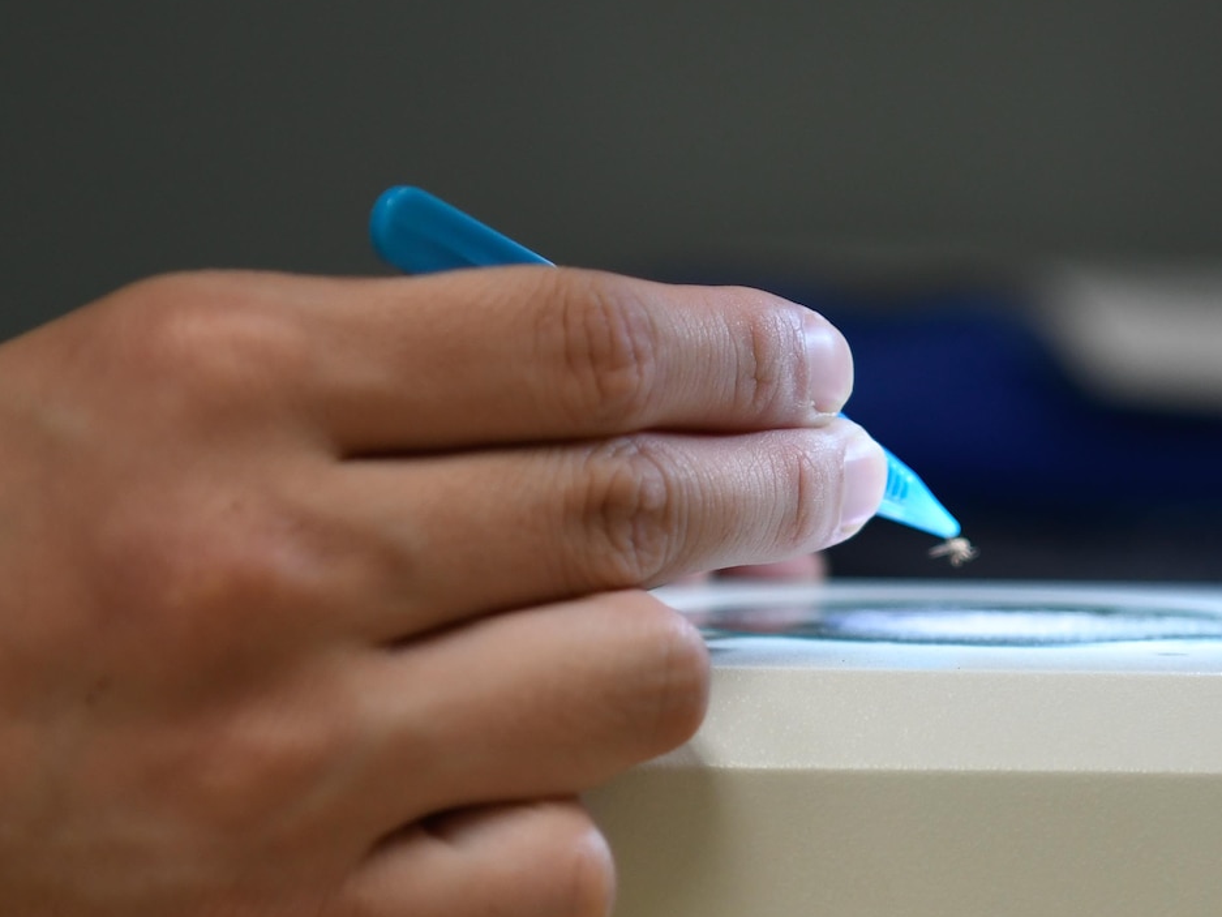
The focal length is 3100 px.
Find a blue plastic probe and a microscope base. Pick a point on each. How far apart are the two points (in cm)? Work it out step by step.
Blue plastic probe: pixel (480, 244), depth ≈ 35.2 cm
Microscope base: pixel (1218, 821), depth ≈ 32.9 cm
Gap in the image plane ≈ 10.3 cm
Depth gap = 35.2 - 32.9 = 2.3 cm
Distance = √(gap in the image plane² + depth gap²) = √(10.3² + 2.3²) = 10.6 cm
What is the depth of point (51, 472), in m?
0.31
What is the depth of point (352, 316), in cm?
31.6
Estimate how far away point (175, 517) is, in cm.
30.9
